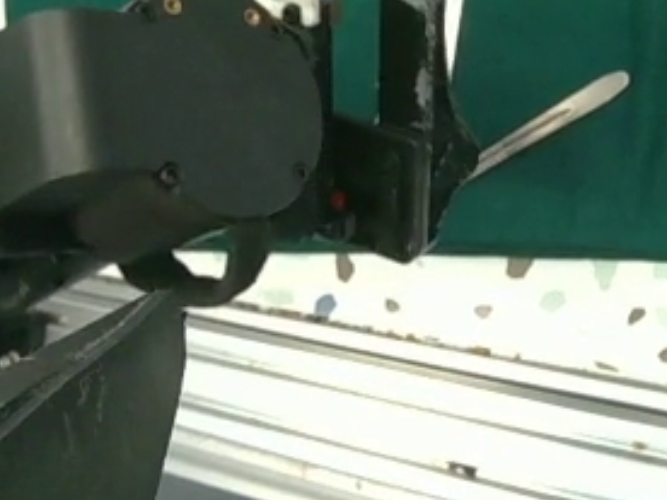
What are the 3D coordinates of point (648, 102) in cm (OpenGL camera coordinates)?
(14.8, 6.9, -42.9)

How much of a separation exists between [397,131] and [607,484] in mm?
224

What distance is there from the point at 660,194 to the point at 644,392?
0.094 metres

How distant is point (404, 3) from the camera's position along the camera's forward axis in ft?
0.997

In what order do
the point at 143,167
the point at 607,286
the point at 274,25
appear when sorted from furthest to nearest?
the point at 607,286 → the point at 274,25 → the point at 143,167

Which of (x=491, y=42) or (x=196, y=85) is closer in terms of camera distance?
(x=196, y=85)

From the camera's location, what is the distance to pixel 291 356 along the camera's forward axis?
54.1 centimetres

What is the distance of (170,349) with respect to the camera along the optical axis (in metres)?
0.148

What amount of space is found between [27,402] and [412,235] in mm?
242

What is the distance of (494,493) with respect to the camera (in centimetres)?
47.6

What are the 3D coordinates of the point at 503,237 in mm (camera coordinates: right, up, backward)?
(85, 6, -469)

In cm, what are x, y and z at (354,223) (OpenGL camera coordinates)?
(0.8, 1.0, -34.7)

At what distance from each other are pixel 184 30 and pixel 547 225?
0.282 metres

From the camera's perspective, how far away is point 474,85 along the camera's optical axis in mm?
477

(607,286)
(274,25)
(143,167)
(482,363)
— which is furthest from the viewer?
(482,363)

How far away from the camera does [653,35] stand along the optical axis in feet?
1.402

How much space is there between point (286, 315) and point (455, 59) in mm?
171

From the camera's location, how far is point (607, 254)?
441mm

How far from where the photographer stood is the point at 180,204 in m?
0.213

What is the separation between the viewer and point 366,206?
0.342 m

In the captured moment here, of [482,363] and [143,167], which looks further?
[482,363]

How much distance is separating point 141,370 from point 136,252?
110 mm
